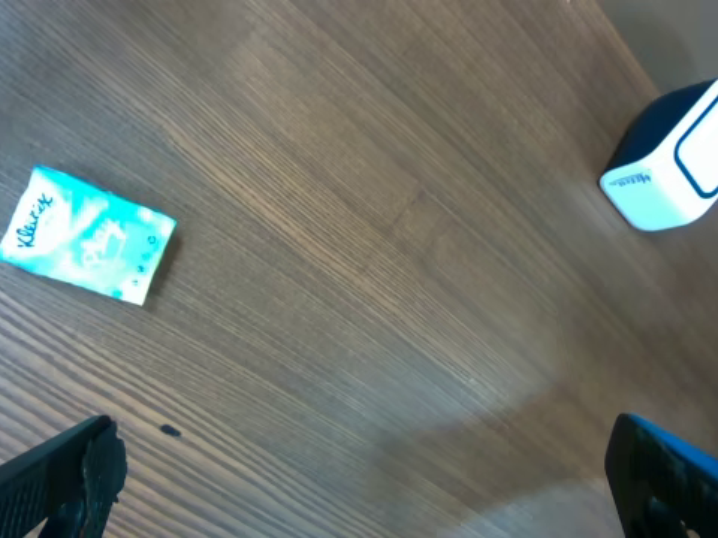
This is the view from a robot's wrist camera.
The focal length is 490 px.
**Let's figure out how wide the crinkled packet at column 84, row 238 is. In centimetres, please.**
5.1

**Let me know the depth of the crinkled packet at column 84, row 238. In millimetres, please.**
251

